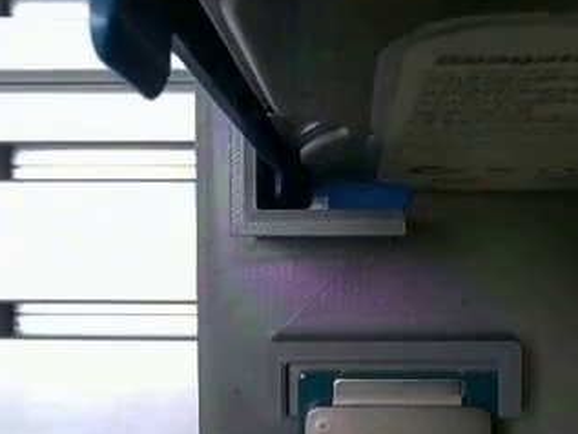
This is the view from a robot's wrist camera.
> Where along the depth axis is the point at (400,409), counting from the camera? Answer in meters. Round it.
Roughly 0.15 meters from the viewpoint.
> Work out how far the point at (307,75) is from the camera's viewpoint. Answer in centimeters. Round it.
Depth: 6 centimeters.
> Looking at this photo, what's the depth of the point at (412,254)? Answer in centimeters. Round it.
Around 17 centimeters.
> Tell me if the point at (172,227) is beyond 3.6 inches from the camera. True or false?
True.
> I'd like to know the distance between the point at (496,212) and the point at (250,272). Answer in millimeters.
About 59 millimeters apart.
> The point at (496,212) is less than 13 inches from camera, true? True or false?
True.
